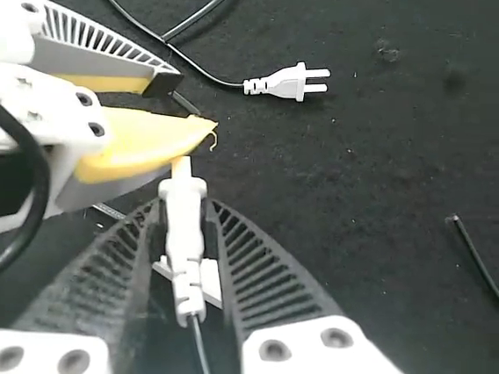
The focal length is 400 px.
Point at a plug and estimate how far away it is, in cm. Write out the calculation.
Location: (286, 83)
Edges: (282, 68), (292, 98)
Apparent span = sqrt((292 - 282)**2 + (98 - 68)**2) = 32 px
Actual span ~ 2.0 cm
Distance = focal length * actual span / apparent span = 400 * 2.0 / 32 = 25.0 cm
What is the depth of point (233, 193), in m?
0.223
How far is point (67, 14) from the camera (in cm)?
13.0
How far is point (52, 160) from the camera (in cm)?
10.3
